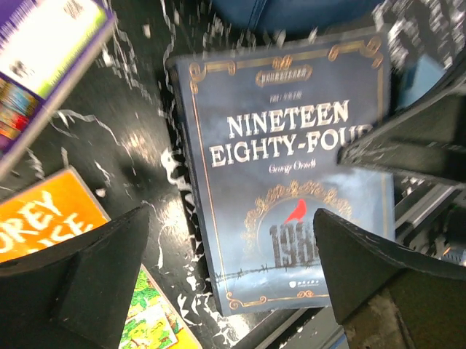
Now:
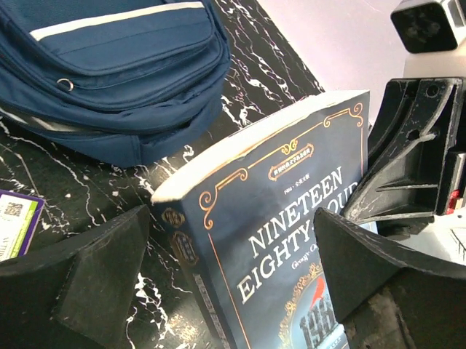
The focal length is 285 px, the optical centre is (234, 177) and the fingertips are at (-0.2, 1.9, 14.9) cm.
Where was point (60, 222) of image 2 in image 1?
[126, 61]
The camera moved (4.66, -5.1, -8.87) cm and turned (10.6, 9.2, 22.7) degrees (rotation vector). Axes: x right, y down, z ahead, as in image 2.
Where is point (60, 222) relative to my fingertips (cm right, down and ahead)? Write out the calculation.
Match in image 1: (126, 61)
Lens distortion: small
Corrected for the turn = (126, 61) rotated by (-10.6, -9.2, -22.7) degrees = (48, 171)
Shift in y = 171 - 222 = -51 px
Pixels from centre = 171 - 177 = -6 px
Depth = (focal length * move down - pixels from centre * move ahead) / shift = (285 * (-5.1) - (-6) * (-8.87)) / (-51) = (-1453.5 - 53.22) / (-51) = -1506.72 / (-51) = 29.5 cm
Right of the camera ≈ -18.2 cm
Down from the camera ≈ 4.7 cm
Offset = (right, down, depth) - fingertips = (-18.2, 4.7, 29.5) - (-0.2, 1.9, 14.9) = (-18.0, 2.8, 14.6) cm
Between the fingers? no
